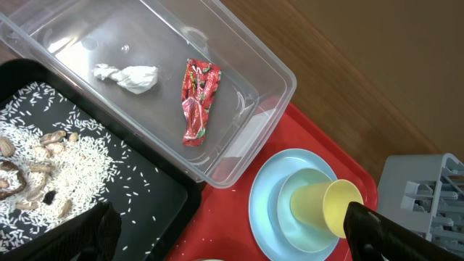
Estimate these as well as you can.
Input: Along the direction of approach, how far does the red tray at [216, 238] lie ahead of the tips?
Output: 16.0 cm or so.
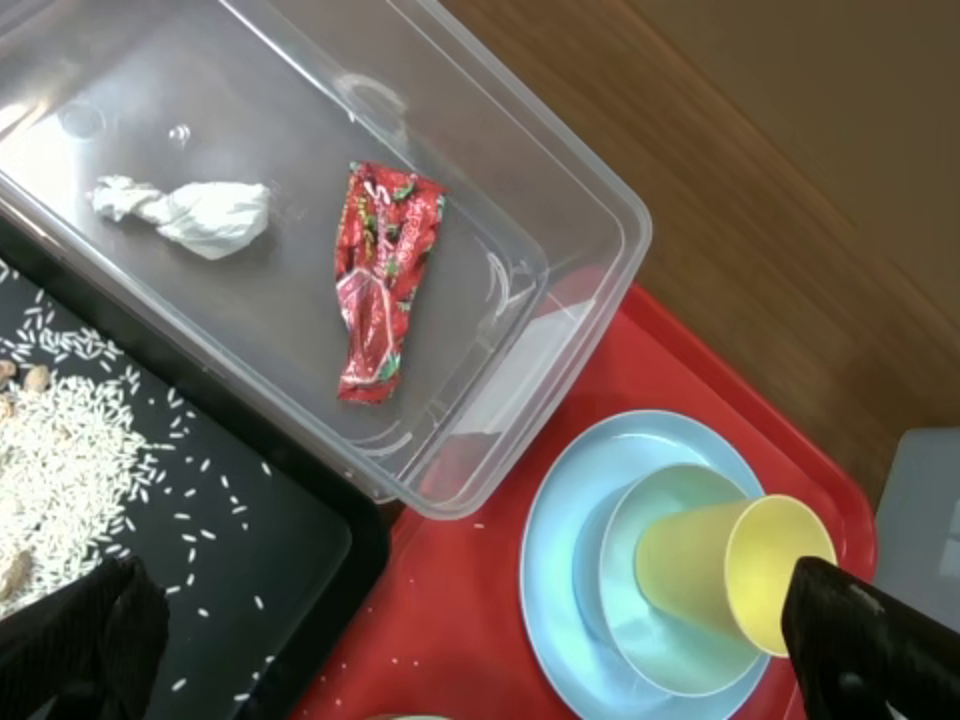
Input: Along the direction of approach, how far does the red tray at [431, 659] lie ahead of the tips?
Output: 16.0 cm or so.
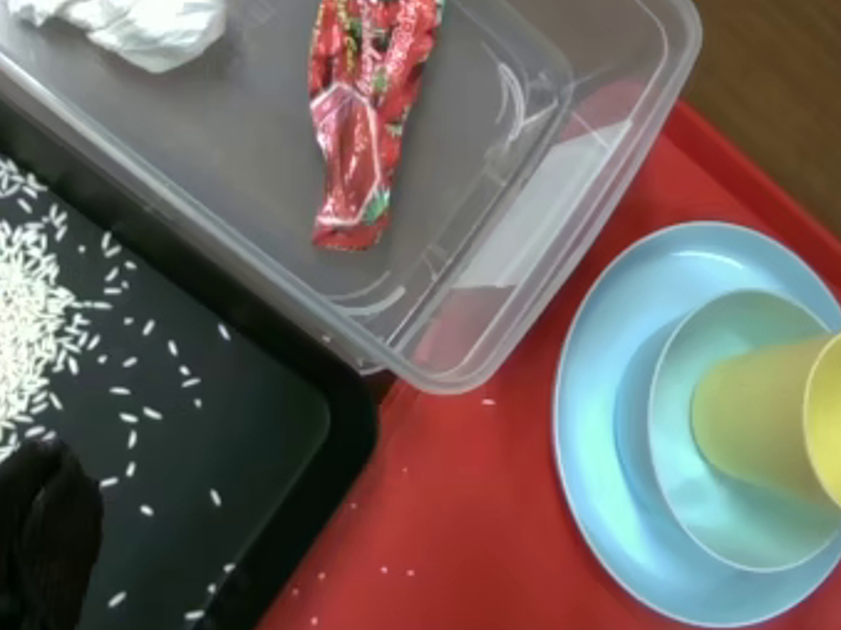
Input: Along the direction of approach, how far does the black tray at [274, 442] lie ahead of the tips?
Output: 17.3 cm or so.
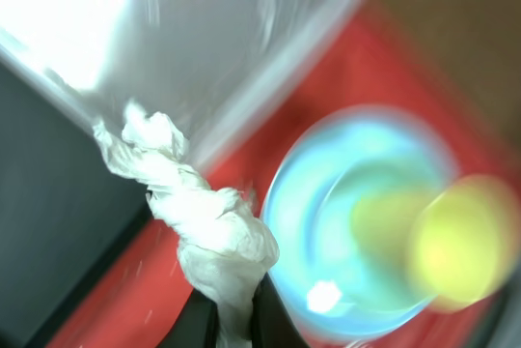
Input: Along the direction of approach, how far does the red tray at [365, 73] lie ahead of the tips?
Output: 21.3 cm or so.
